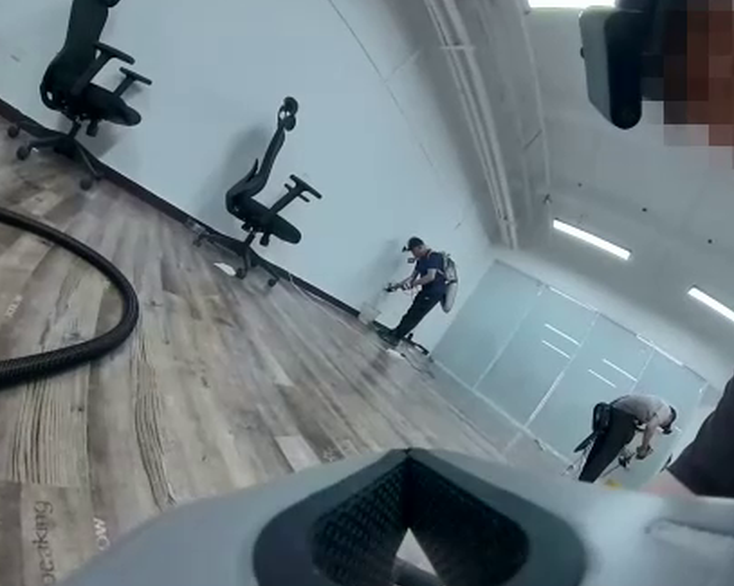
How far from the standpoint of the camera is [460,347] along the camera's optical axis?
4705mm

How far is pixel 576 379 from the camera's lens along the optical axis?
3445 millimetres

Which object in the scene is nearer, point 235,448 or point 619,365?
point 235,448

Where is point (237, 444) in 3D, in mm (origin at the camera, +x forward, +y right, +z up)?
(501, -279, -308)

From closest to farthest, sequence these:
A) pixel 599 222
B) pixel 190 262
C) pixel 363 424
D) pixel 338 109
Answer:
1. pixel 363 424
2. pixel 190 262
3. pixel 338 109
4. pixel 599 222

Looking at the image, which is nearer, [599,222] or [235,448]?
[235,448]

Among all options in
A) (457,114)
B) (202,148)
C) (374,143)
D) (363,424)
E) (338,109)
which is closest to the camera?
(363,424)

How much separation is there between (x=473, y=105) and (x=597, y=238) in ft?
7.895

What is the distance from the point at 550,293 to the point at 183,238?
509.8 cm

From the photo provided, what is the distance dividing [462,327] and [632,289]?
123.05 inches

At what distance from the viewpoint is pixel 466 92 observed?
2.500 m

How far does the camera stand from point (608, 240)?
2879 millimetres

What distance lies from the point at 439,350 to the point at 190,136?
4.680 meters

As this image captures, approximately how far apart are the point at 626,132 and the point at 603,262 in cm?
243.9

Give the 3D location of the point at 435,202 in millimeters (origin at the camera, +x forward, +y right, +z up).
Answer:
(3627, 918, 1255)

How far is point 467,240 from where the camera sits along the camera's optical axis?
4.531 metres

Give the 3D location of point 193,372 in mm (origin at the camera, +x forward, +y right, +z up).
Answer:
(623, -440, -189)

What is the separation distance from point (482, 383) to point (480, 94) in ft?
13.663

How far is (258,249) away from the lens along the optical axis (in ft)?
8.055

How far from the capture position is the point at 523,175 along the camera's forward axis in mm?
3806

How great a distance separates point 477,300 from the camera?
16.052ft

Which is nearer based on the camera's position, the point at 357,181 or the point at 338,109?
the point at 338,109

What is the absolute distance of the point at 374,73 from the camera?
226.2 cm
